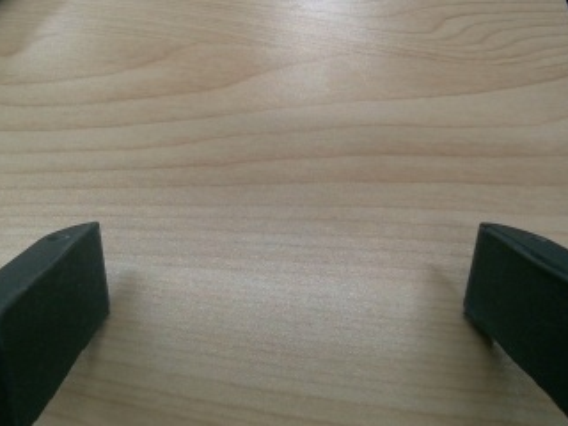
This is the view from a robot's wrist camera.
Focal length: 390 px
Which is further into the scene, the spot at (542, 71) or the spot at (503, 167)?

The spot at (542, 71) sits farther back.

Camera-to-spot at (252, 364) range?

That's 9.2 centimeters.

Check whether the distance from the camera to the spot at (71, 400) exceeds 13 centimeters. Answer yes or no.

No

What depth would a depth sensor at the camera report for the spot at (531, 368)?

Roughly 7.3 centimeters from the viewpoint.

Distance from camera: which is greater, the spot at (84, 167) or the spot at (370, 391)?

The spot at (84, 167).

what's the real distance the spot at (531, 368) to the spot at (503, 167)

Around 7.0 centimeters.

